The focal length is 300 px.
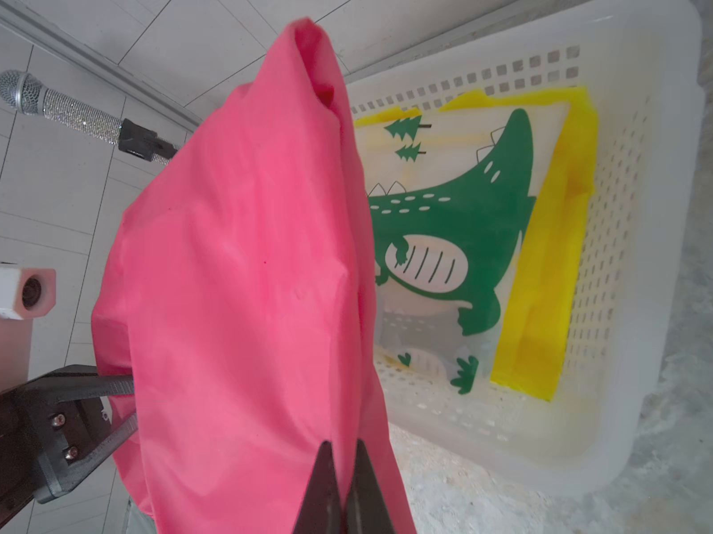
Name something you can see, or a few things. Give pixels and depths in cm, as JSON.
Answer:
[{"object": "basket", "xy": [647, 324], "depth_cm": 15.3}, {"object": "yellow coat", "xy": [540, 277], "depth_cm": 23.8}]

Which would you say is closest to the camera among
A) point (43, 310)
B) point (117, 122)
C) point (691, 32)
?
point (691, 32)

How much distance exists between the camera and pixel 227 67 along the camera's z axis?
52.5 cm

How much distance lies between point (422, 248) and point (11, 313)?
29.4cm

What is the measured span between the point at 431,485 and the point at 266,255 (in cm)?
29.1

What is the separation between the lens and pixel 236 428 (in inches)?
5.33

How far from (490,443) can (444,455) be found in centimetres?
11.8

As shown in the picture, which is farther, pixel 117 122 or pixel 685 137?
pixel 117 122

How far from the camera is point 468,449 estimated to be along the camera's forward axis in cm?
19.7

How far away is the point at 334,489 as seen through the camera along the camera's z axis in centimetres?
6.9

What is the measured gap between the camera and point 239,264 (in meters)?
0.139

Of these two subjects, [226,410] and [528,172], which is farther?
[528,172]

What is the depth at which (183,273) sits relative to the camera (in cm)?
15.7

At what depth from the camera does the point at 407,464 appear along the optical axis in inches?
12.19

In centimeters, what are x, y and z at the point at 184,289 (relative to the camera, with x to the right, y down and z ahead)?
(-9.3, 1.1, 15.7)

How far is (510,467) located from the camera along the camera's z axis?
17.8cm

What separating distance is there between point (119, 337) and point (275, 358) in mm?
162

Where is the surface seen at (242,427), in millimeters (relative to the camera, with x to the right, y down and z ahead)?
(-53, 69, 133)
